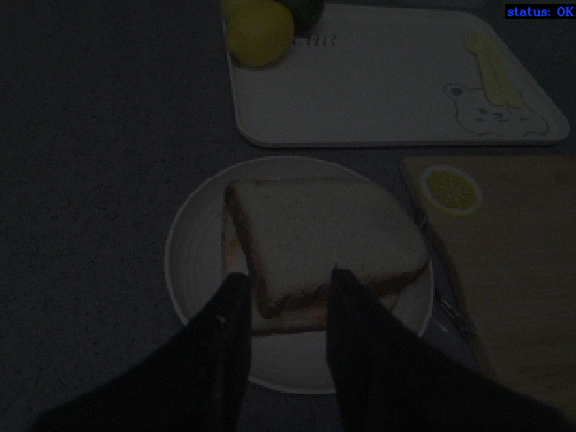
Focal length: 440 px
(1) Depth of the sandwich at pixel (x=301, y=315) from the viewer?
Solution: Approx. 30.2 cm
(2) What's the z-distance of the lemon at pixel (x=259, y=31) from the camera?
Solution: Approx. 46.6 cm
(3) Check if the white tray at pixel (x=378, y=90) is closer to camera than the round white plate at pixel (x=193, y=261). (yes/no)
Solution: No
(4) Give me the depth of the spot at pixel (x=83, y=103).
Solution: Approx. 43.0 cm
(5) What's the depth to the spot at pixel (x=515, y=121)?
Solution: Approx. 50.9 cm
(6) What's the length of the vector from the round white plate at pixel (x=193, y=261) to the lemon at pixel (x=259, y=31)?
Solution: Approx. 26.3 cm
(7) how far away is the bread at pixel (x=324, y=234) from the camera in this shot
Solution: Approx. 31.2 cm
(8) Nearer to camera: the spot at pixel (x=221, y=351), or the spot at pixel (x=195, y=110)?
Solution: The spot at pixel (x=221, y=351)
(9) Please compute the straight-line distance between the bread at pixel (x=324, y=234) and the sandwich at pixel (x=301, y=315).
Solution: Approx. 5.8 cm
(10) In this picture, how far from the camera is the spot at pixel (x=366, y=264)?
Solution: Approx. 30.2 cm
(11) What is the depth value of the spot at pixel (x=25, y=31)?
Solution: Approx. 49.0 cm
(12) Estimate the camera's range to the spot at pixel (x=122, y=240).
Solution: Approx. 34.2 cm
